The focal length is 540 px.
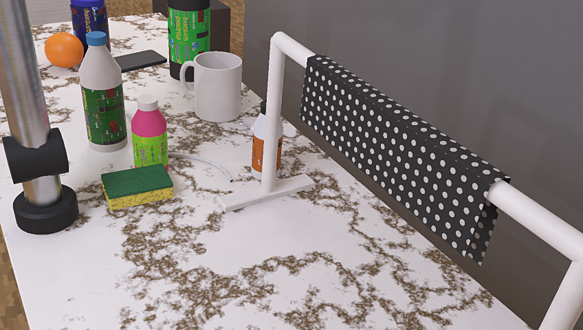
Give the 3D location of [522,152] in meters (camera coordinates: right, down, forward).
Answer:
(0.405, -0.021, 0.955)

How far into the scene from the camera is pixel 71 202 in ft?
2.463

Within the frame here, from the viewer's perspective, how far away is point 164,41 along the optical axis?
4.476ft

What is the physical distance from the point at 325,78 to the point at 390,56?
60.4 centimetres

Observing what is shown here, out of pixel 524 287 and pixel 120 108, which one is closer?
pixel 120 108

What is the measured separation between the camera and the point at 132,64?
3.970ft

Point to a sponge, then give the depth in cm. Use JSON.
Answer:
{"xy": [137, 186], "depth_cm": 80.5}

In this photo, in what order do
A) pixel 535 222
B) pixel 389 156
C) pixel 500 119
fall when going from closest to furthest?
1. pixel 535 222
2. pixel 389 156
3. pixel 500 119

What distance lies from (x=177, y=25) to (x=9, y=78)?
1.695 feet

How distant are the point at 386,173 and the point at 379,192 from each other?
780mm

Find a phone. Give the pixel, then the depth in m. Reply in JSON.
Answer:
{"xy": [139, 60], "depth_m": 1.232}

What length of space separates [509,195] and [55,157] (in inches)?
21.45

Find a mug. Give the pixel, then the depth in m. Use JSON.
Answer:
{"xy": [215, 85], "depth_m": 1.000}

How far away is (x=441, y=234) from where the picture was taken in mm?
509

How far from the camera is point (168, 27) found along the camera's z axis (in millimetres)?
1137

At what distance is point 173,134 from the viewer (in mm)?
991

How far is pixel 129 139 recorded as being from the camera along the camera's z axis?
3.164ft

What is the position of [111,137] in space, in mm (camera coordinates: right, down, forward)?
(-301, -47, 910)

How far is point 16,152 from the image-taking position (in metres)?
0.676

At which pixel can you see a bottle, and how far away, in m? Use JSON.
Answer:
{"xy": [149, 133], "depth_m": 0.827}

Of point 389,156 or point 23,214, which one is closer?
point 389,156
